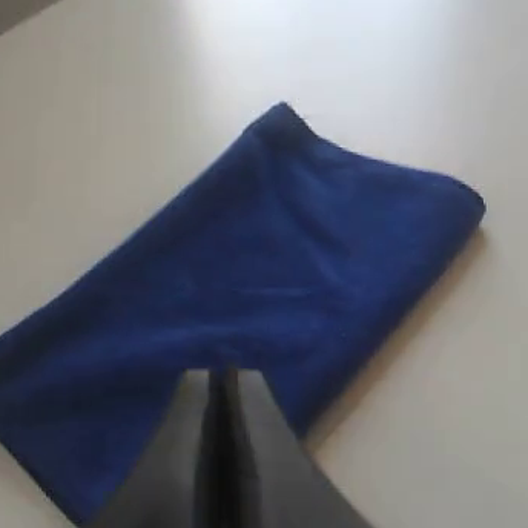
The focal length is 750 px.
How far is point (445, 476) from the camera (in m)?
0.361
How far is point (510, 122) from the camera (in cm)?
54.2
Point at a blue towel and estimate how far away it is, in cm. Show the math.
Position in the image: (290, 258)
Edges: (35, 478), (409, 169)
Apparent span = √((409 − 35)² + (478 − 169)²) = 485 px
True span ≈ 29.1 cm
Depth = focal length × true span ÷ apparent span = 750 × 29.1 ÷ 485 = 45.0 cm
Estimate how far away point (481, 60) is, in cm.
60.0
